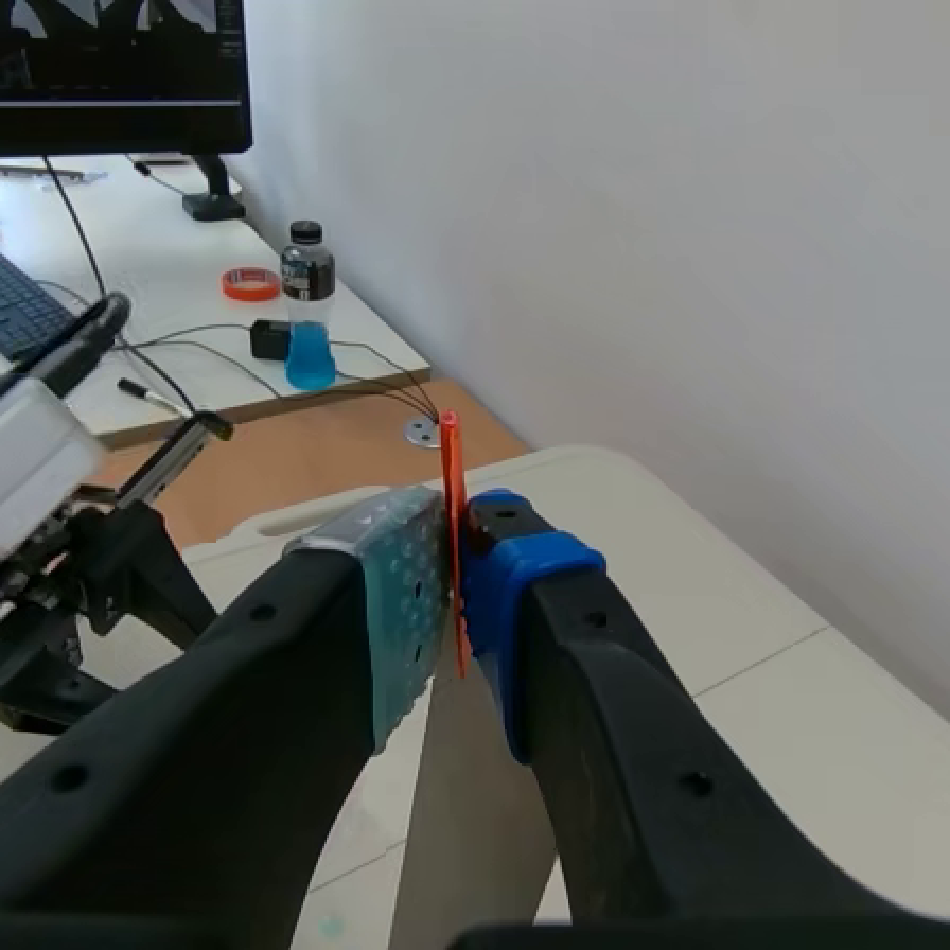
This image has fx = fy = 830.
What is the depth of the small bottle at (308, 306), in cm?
112.8
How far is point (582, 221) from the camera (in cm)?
91.4
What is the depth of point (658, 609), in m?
0.596
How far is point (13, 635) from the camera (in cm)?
25.2
